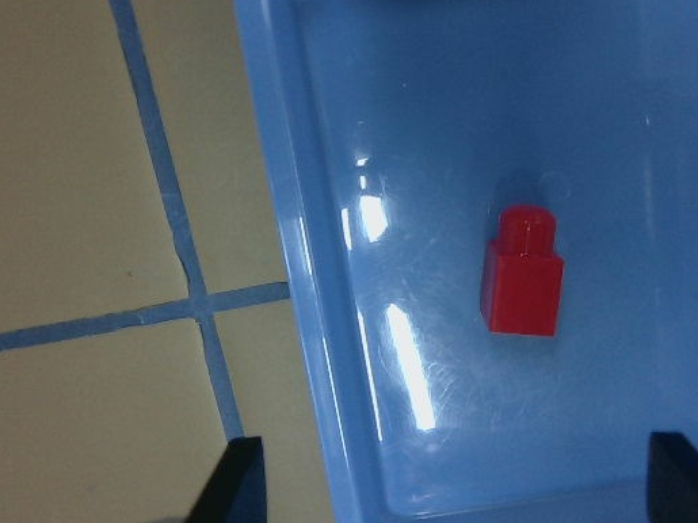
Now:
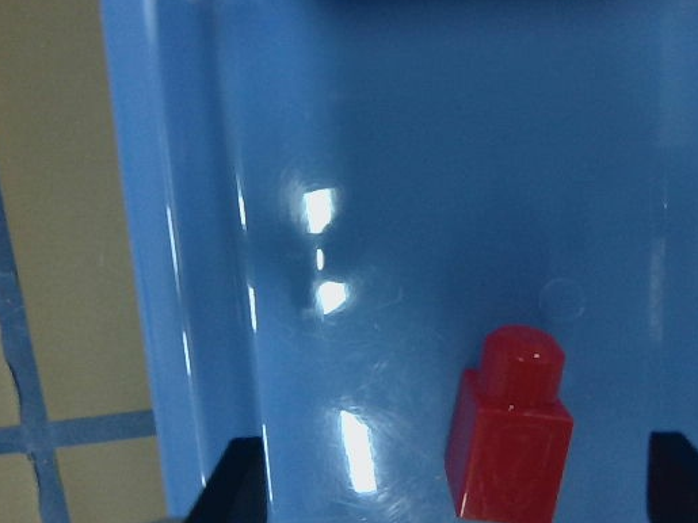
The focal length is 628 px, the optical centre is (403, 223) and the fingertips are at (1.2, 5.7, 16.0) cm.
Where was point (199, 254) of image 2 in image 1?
[308, 174]
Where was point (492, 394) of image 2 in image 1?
[507, 249]
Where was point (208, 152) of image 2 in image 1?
[304, 102]
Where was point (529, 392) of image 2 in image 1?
[532, 245]
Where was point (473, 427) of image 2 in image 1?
[495, 271]
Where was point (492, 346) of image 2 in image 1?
[505, 218]
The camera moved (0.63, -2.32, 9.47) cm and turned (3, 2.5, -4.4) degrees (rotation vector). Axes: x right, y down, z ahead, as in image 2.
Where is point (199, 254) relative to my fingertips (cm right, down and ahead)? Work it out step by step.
Match in image 1: (308, 174)
Lens distortion: small
Without the rotation = (308, 174) rotated by (-3, -2.5, 4.4) degrees = (283, 198)
Disparity in x = 283 - 199 = 84 px
Pixels from centre = 283 - 403 = -120 px
Depth = (focal length × move right - pixels from centre × move ahead) / disparity = (628 × 0.63 - (-120) × 9.47) / 84 = (395.64 - (-1136.4)) / 84 = 1532.04 / 84 = 18.2 cm
Right of the camera = (x - centre x) × depth / focal length = (199 - 403) × 18.2 / 628 = -5.9 cm
Down from the camera = (y - centre y) × depth / focal length = (254 - 223) × 18.2 / 628 = 0.9 cm
Offset = (right, down, depth) - fingertips = (-5.9, 0.9, 18.2) - (1.2, 5.7, 16.0) = (-7.1, -4.8, 2.2) cm
Would closing now pinch that exact spot? no
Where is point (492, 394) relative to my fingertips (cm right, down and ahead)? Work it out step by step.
Match in image 1: (507, 249)
Lens distortion: small
Without the rotation = (507, 249) rotated by (-3, -2.5, 4.4) degrees = (476, 289)
Disparity in y = 289 - 394 = -105 px
Pixels from centre = 289 - 223 = 66 px
Depth = (focal length × move down - pixels from centre × move ahead) / disparity = (628 × (-2.32) - 66 × 9.47) / (-105) = (-1456.96 - 625.02) / (-105) = -2081.98 / (-105) = 19.8 cm
Right of the camera = (x - centre x) × depth / focal length = (492 - 403) × 19.8 / 628 = 2.8 cm
Down from the camera = (y - centre y) × depth / focal length = (394 - 223) × 19.8 / 628 = 5.4 cm
Offset = (right, down, depth) - fingertips = (2.8, 5.4, 19.8) - (1.2, 5.7, 16.0) = (1.6, -0.3, 3.8) cm
Would closing now pinch that exact spot? no
